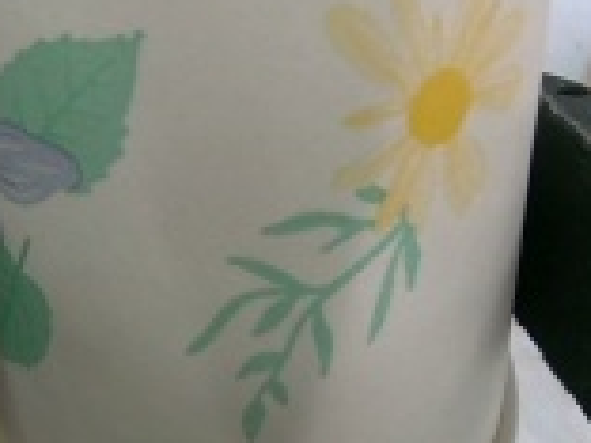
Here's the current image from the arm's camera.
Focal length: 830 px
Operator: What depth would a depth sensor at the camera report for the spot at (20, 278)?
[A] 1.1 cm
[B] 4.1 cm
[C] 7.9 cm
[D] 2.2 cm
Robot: C
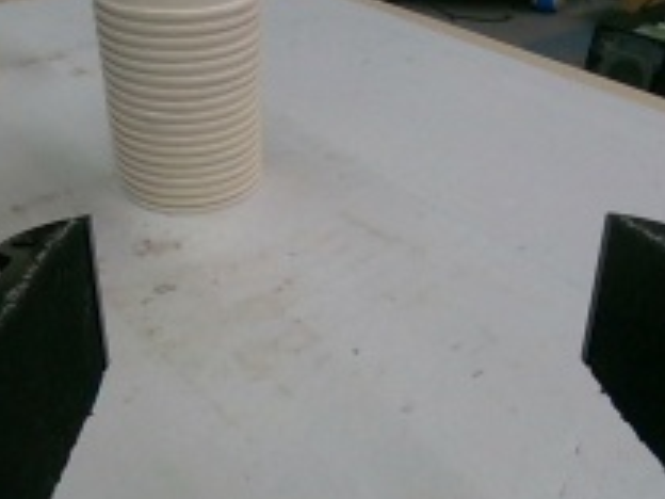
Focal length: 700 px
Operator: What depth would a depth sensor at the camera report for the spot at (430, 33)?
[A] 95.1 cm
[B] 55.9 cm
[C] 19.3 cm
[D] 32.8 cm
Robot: B
